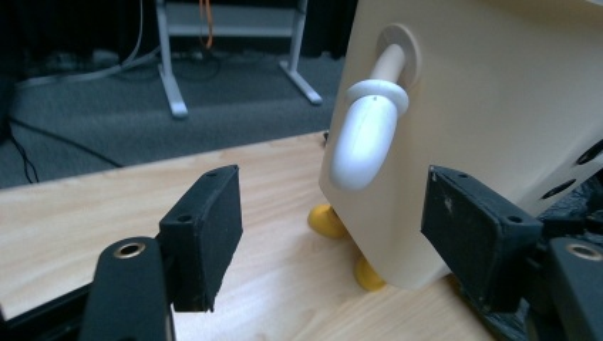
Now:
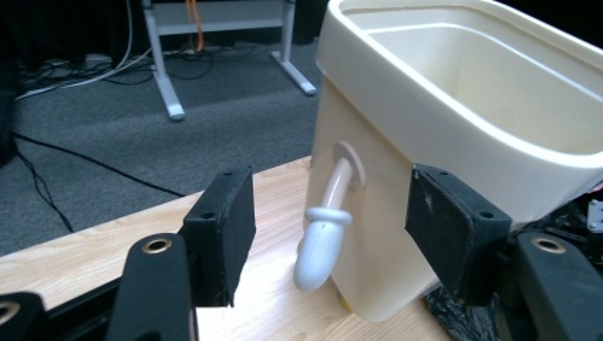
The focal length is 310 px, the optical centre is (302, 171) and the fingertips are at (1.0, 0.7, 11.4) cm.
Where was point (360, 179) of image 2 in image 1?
[416, 68]
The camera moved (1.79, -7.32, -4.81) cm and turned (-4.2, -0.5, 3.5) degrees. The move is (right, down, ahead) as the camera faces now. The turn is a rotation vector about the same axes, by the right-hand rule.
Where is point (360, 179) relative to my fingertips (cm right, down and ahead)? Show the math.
Same point in image 1: (416, 68)
Lens distortion: small
Corrected for the turn = (416, 68) rotated by (4.2, 0.5, -3.5) degrees = (415, 35)
Parallax in y = 35 − 179 = -144 px
Pixels from centre = 35 − 171 = -136 px
Depth = (focal length × move down − pixels from centre × move ahead) / parallax = (310 × (-7.32) − (-136) × (-4.81)) / (-144) = (-2269.2 − 654.16) / (-144) = -2923.36 / (-144) = 20.3 cm
Right of the camera = (x − centre x) × depth / focal length = (360 − 302) × 20.3 / 310 = 3.8 cm
Down from the camera = (y − centre y) × depth / focal length = (179 − 171) × 20.3 / 310 = 0.5 cm
Offset = (right, down, depth) − fingertips = (3.8, 0.5, 20.3) − (1.0, 0.7, 11.4) = (2.8, -0.2, 8.9) cm
Between the fingers? no
